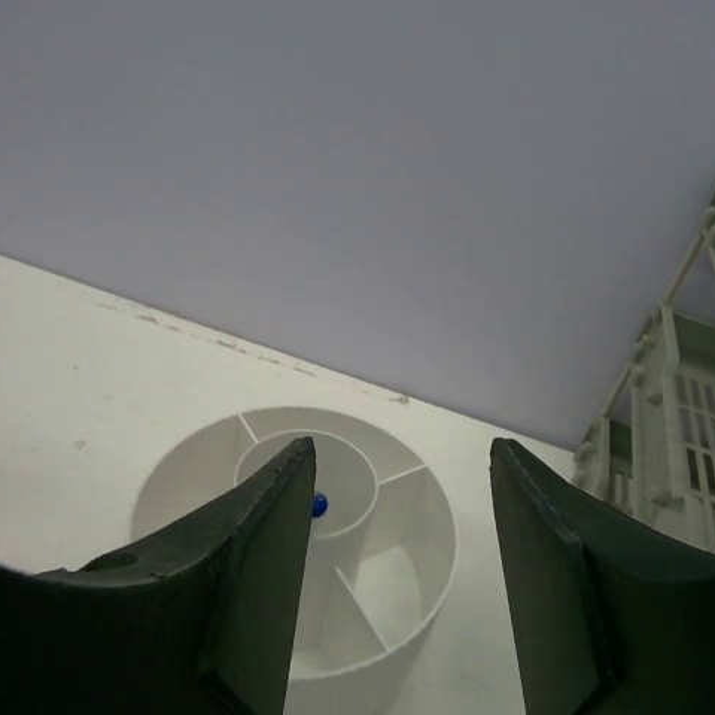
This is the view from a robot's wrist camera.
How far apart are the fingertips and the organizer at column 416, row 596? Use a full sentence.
From the fingertips, the distance to the organizer at column 416, row 596 comes to 0.210 m.
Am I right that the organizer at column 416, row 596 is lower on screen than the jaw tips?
Yes.
